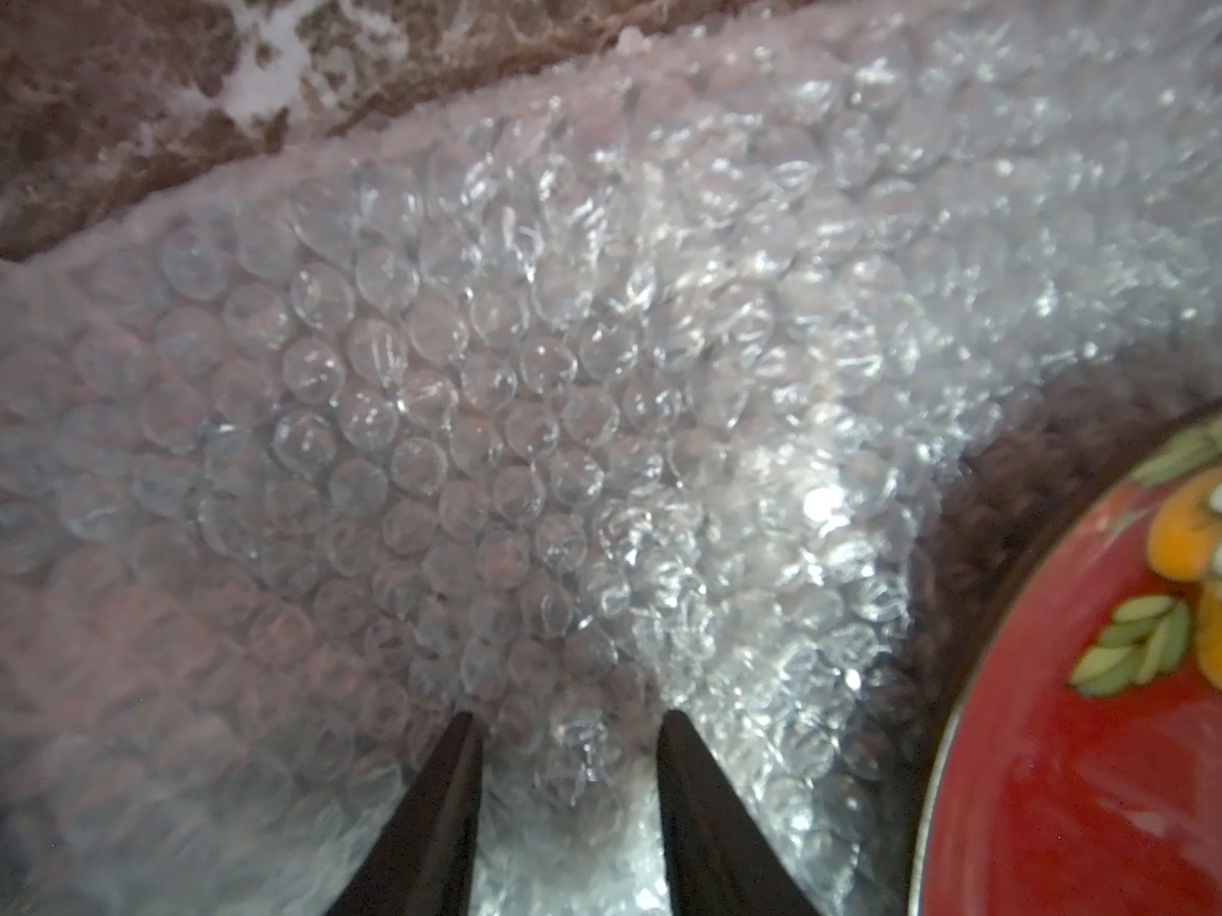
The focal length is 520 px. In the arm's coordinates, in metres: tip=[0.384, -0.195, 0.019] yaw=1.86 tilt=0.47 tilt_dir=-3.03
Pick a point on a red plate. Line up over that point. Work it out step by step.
Red plate: at (1124, 790)
Where the gripper would land: (567, 729)
Gap right in the picture ~ 0.108 m
Gap up in the picture ~ -0.013 m
Picture right, in the arm's axes = (cos(yaw), sin(yaw)) = (cos(1.86), sin(1.86)) = (-0.285, 0.958)
Picture up, in the arm's axes = (-sin(yaw), cos(yaw)) = (-0.958, -0.285)
Move = gap right * picture right + gap up * picture up = 0.108 * (-0.285, 0.958) + (-0.013) * (-0.958, -0.285) = (-0.018, 0.107) m
Goal = tip + move = (0.384, -0.195) + (-0.018, 0.107) = (0.366, -0.088) m
Distance to move = sqrt((-0.018)**2 + 0.107**2) = 0.109 m
Lined up already (within 0.02 m)? 0.109 >= 0.02, so no
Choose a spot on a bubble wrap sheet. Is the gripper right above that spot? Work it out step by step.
Bubble wrap sheet: at (505, 410)
Where the gripper would land: (567, 729)
Gap right in the picture ~ -0.010 m
Gap up in the picture ~ 0.057 m
Picture right, in the arm's axes = (cos(yaw), sin(yaw)) = (cos(1.86), sin(1.86)) = (-0.285, 0.958)
Picture up, in the arm's axes = (-sin(yaw), cos(yaw)) = (-0.958, -0.285)
Move = gap right * picture right + gap up * picture up = -0.010 * (-0.285, 0.958) + 0.057 * (-0.958, -0.285) = (-0.052, -0.026) m
Goal = tip + move = (0.384, -0.195) + (-0.052, -0.026) = (0.332, -0.221) m
Distance to move = sqrt((-0.052)**2 + (-0.026)**2) = 0.058 m
Lined up (within 0.02 m)? 0.058 >= 0.02, so no
